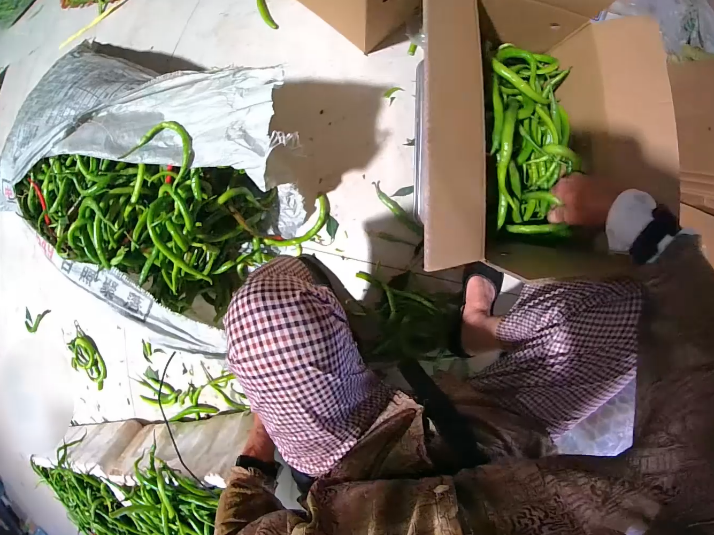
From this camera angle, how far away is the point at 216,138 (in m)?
0.404

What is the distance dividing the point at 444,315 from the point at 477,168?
421mm

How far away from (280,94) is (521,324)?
663mm

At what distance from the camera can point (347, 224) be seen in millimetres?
660

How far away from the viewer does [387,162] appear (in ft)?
2.072

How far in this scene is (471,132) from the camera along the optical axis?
30.4cm

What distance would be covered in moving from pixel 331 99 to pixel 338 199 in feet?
0.699

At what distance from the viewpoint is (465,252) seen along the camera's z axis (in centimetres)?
32.3

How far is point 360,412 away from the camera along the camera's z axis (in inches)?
13.73

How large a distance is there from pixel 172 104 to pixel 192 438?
2.291 feet

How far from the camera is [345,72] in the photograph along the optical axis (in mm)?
611

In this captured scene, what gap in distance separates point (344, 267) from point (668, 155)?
23.49 inches

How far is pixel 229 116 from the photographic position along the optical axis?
15.82 inches

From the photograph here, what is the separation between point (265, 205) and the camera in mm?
623

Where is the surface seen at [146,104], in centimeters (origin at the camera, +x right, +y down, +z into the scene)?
(-34.8, -24.9, 39.8)

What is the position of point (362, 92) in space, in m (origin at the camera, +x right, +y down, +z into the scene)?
(0.000, -0.355, 0.606)

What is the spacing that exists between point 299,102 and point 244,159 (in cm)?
31.1

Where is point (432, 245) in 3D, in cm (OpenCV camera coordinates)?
(6.7, -2.0, 28.8)
